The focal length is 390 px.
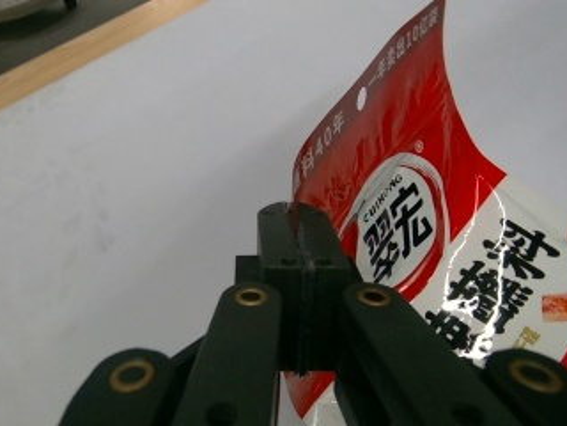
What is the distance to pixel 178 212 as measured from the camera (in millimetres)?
241

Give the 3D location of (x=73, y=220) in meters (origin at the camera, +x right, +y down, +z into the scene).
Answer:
(-0.138, 0.005, 0.241)

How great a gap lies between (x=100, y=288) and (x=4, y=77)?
11.28 inches

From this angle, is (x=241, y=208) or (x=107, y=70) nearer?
(x=241, y=208)

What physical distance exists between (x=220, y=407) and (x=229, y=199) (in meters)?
0.200

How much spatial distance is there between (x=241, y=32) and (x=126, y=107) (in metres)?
0.125

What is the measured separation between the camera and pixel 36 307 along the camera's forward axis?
20.9 centimetres

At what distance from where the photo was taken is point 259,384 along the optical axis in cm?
5.3

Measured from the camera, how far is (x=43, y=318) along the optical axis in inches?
8.09

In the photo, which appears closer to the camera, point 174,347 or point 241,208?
point 174,347

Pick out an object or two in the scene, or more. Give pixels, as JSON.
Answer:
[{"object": "glossy red-and-white foil snack pouch", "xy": [443, 240]}]

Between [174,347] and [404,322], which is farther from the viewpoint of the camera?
[174,347]

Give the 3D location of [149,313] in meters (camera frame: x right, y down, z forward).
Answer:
(-0.074, 0.055, 0.205)

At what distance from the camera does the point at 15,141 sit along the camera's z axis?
11.13 inches

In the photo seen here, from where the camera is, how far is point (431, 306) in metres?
0.171

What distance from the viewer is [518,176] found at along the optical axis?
0.804 feet

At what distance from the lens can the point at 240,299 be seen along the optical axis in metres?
0.072

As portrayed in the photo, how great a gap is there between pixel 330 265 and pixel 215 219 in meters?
0.164
